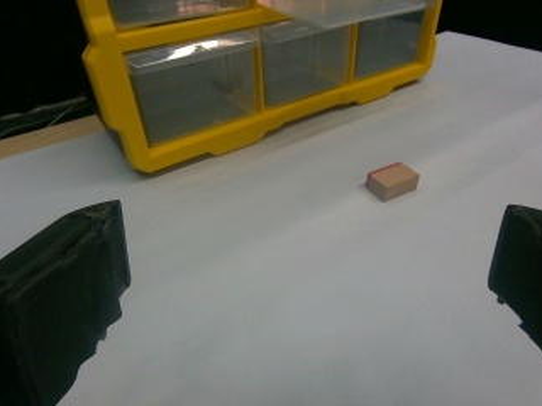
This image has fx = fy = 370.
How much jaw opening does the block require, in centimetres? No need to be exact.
3cm.
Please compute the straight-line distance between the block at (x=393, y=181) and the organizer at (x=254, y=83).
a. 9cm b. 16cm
b.
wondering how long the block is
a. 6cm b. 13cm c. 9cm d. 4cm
d.
